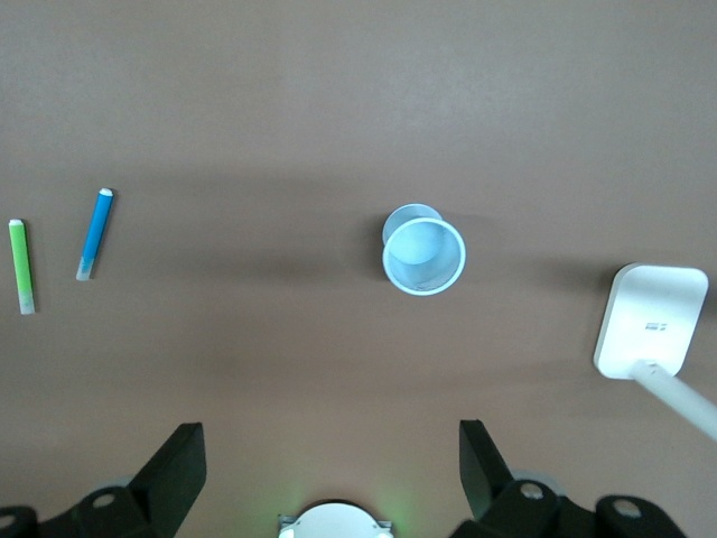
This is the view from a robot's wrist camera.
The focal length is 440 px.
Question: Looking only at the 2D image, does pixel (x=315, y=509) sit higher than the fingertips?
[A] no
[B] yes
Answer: A

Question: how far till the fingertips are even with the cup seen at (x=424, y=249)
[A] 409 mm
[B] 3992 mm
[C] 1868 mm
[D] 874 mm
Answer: A

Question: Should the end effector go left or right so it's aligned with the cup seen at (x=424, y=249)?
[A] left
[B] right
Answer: B

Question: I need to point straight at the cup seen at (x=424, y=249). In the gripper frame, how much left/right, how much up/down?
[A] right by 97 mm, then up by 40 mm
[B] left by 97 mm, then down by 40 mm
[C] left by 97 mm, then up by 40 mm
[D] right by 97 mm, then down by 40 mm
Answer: A

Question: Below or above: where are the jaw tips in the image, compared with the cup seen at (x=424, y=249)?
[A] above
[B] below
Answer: B

